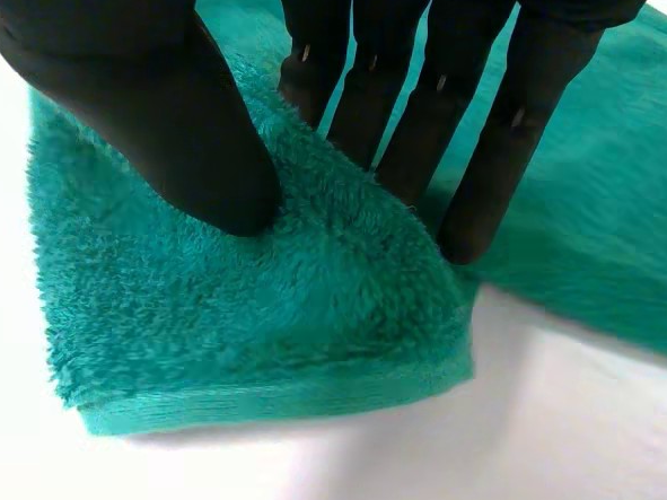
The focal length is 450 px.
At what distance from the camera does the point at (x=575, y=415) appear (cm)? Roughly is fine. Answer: ~13 cm.
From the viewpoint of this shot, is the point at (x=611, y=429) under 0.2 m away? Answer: Yes.
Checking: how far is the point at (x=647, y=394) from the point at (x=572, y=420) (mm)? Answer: ~25 mm.
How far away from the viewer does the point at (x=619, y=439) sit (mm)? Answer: ~123 mm.
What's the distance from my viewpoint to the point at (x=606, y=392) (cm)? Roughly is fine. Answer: ~13 cm.
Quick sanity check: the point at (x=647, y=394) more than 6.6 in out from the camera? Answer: No.
